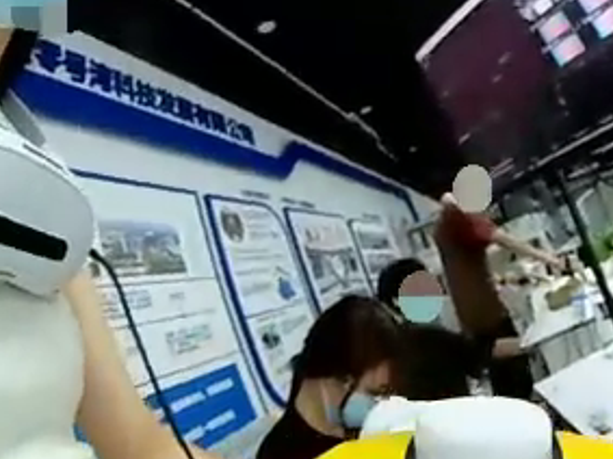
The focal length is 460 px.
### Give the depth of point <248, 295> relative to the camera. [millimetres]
Depth: 2176 millimetres.

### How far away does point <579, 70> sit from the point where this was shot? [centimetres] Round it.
It's 57 centimetres away.

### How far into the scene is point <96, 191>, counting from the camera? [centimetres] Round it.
About 154 centimetres from the camera.

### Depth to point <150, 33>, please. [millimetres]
Roughly 2079 millimetres from the viewpoint.

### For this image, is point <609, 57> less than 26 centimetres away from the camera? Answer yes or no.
no

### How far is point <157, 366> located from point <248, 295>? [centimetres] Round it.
That's roughly 75 centimetres.

